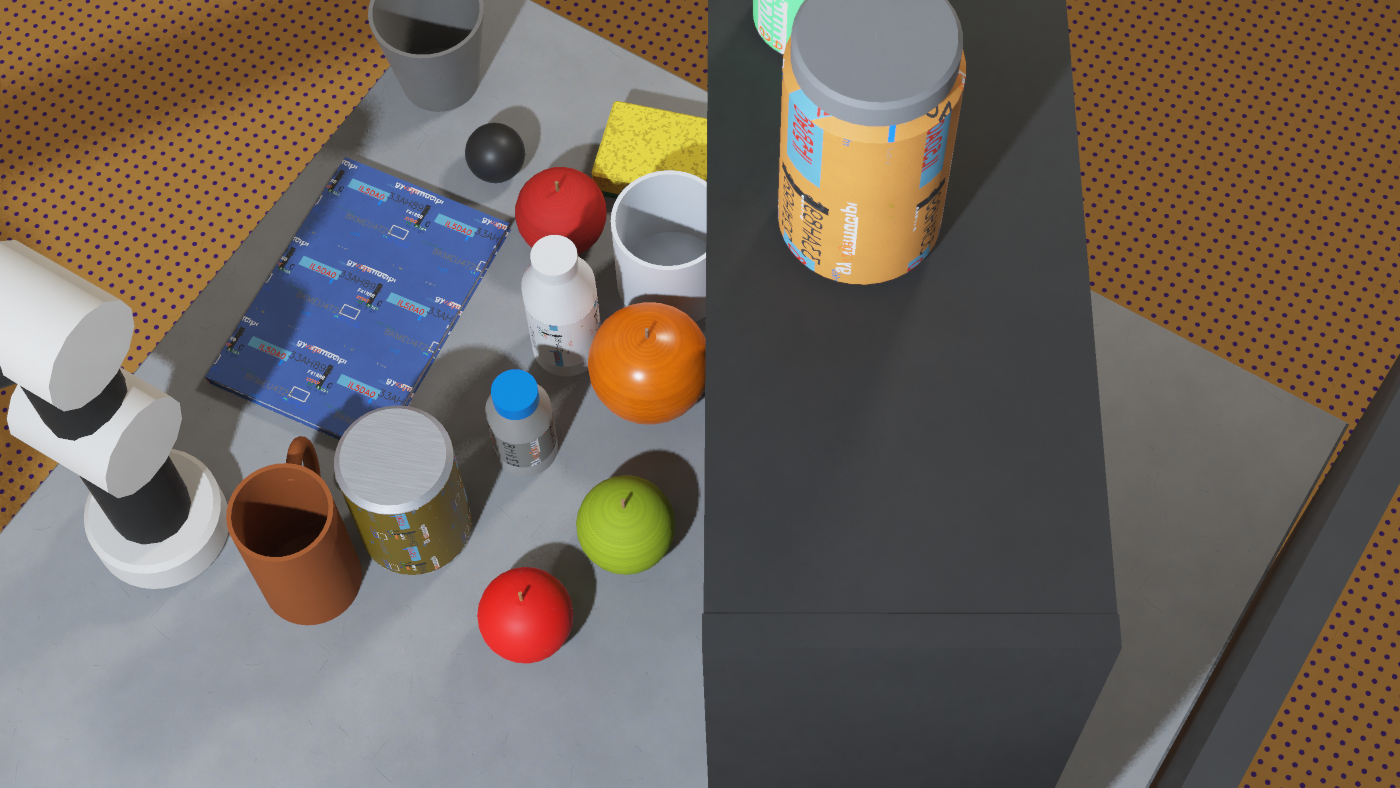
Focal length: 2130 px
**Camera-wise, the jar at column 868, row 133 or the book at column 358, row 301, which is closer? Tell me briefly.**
I'd say the jar.

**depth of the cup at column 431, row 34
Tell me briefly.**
Close to 157 centimeters.

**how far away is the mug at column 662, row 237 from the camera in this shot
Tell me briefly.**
Estimated at 151 centimeters.

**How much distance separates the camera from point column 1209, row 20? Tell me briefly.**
The camera is 259 centimeters from point column 1209, row 20.

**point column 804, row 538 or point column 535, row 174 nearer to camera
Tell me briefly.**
Point column 804, row 538, it seems.

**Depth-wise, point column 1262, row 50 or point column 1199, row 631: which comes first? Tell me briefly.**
Point column 1199, row 631, by the look of it.

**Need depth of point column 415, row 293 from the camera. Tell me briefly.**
The depth is 148 centimeters.

